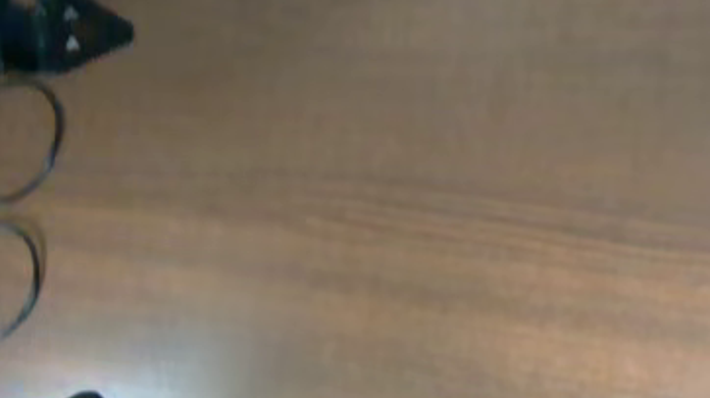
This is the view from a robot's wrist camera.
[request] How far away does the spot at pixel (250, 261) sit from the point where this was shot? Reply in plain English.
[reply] It's 59.4 centimetres away.
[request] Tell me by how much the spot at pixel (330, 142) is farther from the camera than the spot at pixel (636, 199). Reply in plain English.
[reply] It's 11.9 centimetres farther away.
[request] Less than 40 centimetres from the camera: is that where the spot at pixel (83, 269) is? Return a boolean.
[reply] False
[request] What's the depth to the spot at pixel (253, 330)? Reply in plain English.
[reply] It's roughly 57.7 centimetres from the lens.
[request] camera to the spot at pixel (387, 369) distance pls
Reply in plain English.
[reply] Around 51.9 centimetres.
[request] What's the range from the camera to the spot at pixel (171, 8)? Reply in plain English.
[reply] The camera is 70.1 centimetres from the spot at pixel (171, 8).
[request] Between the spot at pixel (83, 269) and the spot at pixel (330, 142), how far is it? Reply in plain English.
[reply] 29.0 centimetres
